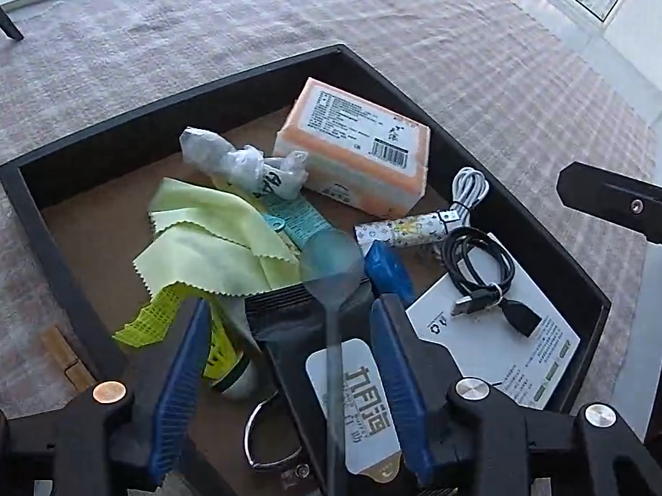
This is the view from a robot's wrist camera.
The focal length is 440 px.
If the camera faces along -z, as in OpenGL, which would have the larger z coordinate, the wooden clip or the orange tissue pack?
the wooden clip
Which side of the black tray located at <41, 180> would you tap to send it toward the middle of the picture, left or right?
left
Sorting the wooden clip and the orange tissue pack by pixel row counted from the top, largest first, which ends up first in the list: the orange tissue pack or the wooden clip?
the wooden clip
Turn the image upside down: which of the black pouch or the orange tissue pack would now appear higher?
the black pouch
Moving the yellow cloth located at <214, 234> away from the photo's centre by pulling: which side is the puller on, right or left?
left
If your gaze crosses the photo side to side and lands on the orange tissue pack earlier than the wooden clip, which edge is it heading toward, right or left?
left
